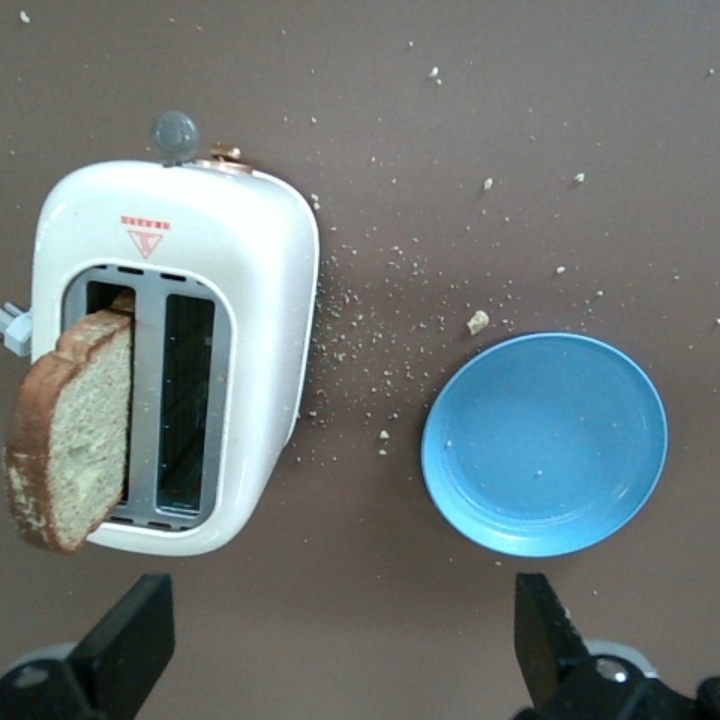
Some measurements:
Query: Could you tell me the width of the blue plate seen at x=543, y=444?
Result: ~19.7 centimeters
Query: What distance is the white toaster seen at x=266, y=300 from the camera at?
Result: ~29.9 centimeters
Query: what's the real distance the white toaster seen at x=266, y=300 to the blue plate seen at x=543, y=444
Result: ~28.7 centimeters
